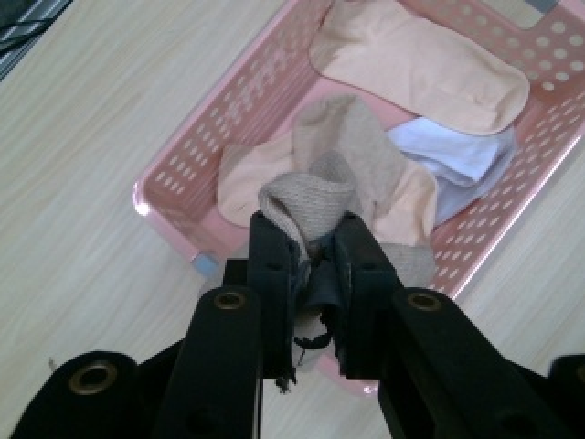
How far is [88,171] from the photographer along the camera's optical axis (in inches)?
13.78

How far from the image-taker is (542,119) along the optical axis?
13.11 inches

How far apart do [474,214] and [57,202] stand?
0.35 metres

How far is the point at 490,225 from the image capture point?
27.4 centimetres

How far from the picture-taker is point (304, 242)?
10.8 cm

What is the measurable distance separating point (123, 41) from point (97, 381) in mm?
382

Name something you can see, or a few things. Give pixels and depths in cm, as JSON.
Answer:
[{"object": "basket", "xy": [172, 172], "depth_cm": 29.1}]

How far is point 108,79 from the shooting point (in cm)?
35.8

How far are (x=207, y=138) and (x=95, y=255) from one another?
15.0cm

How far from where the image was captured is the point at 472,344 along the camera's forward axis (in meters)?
0.06

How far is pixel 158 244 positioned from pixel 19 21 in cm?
112.7

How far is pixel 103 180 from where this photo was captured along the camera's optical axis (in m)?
0.35

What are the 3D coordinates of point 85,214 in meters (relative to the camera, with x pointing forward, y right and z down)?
(0.346, -0.187, -0.004)

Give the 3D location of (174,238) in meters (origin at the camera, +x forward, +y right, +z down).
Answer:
(0.260, -0.079, 0.013)

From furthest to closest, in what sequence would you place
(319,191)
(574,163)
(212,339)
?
1. (574,163)
2. (319,191)
3. (212,339)

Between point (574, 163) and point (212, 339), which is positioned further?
point (574, 163)

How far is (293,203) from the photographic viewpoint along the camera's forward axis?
0.341 ft

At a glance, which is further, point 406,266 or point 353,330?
point 406,266
